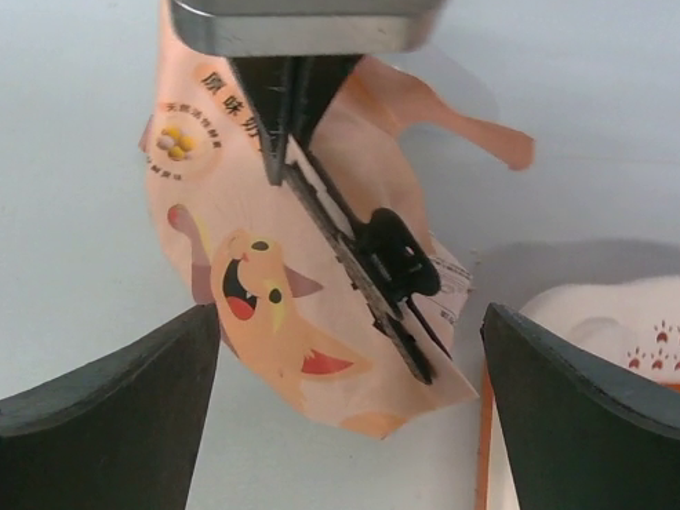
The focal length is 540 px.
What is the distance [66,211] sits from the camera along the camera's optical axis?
350mm

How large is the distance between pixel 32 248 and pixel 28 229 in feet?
0.04

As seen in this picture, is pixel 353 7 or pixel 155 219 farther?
pixel 155 219

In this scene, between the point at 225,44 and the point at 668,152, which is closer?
the point at 225,44

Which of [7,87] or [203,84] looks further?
[7,87]

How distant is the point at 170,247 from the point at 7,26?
0.690 ft

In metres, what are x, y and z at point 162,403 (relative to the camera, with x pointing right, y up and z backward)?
(-0.036, -0.029, -0.108)

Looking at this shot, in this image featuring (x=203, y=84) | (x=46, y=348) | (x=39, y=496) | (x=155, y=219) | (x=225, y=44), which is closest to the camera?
(x=39, y=496)

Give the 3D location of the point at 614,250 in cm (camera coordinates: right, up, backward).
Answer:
(22.0, 0.5, -42.7)

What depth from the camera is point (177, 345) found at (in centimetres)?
11.6

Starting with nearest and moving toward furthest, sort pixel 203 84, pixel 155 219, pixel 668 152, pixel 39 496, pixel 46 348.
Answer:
pixel 39 496
pixel 203 84
pixel 155 219
pixel 46 348
pixel 668 152

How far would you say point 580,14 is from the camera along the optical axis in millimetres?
446

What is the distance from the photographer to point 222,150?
0.812 ft

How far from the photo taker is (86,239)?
351mm

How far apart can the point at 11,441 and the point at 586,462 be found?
0.08 metres

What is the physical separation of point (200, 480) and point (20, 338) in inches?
5.66

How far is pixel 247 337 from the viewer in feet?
0.86

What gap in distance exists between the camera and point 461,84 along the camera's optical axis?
0.41 m

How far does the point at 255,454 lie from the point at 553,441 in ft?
0.96

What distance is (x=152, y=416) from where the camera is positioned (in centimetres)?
10.3

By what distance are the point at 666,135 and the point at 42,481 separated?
0.51 m

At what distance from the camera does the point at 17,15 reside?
35.8 cm

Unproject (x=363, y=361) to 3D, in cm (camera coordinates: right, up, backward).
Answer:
(1.0, -4.5, -23.2)
